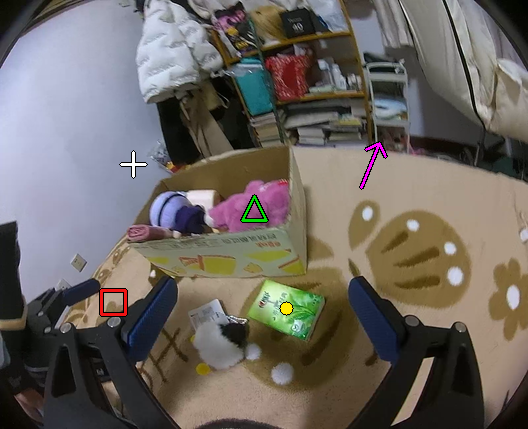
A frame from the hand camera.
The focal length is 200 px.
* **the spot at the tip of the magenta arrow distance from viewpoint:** 94 centimeters
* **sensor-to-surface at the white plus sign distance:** 109 centimeters
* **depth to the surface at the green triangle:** 24 centimeters
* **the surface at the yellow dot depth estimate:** 20 centimeters
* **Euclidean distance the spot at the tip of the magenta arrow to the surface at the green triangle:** 104 centimeters
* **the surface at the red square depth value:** 32 centimeters
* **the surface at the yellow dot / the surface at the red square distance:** 37 centimeters
